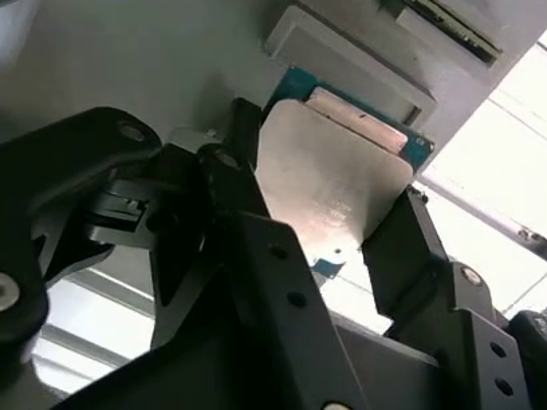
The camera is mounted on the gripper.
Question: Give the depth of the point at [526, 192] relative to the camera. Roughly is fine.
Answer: 8 in

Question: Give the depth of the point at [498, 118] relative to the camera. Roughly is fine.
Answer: 7 in

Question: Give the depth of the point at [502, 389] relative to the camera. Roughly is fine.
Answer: 3 in

